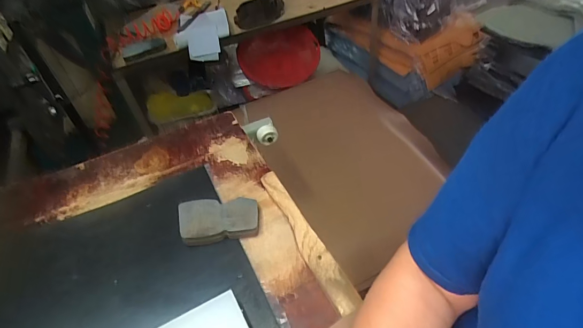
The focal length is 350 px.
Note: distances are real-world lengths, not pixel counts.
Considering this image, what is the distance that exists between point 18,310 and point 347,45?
210.5 cm

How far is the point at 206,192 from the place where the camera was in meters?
0.582

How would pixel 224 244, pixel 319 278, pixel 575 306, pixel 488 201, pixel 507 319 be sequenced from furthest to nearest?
1. pixel 224 244
2. pixel 319 278
3. pixel 488 201
4. pixel 507 319
5. pixel 575 306

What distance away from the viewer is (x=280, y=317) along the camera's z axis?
1.468 feet

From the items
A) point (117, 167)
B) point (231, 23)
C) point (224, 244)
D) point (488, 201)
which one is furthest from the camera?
point (231, 23)

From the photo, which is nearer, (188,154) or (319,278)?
(319,278)

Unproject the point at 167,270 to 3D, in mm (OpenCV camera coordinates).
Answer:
(-174, 149, 496)

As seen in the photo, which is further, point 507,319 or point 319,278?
point 319,278

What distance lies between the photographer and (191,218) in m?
0.534

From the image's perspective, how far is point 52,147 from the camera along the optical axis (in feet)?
2.855

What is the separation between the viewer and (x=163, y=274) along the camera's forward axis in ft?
1.611

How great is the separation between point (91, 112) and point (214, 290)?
1.341 meters

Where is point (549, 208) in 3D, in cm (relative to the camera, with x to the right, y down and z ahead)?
(15.5, 2.7, 21.3)

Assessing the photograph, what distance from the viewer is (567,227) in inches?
8.02

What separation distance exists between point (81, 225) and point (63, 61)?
2.956ft

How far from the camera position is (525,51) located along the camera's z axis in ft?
5.025

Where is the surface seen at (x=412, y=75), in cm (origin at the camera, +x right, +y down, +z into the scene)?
(63.1, -46.6, 185.3)

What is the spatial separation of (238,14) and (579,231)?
1.480m

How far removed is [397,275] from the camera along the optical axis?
0.360 metres

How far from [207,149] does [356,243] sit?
1000mm

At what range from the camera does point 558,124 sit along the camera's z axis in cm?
21.2

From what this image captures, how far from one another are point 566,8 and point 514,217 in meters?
1.666

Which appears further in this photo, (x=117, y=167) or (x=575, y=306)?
(x=117, y=167)
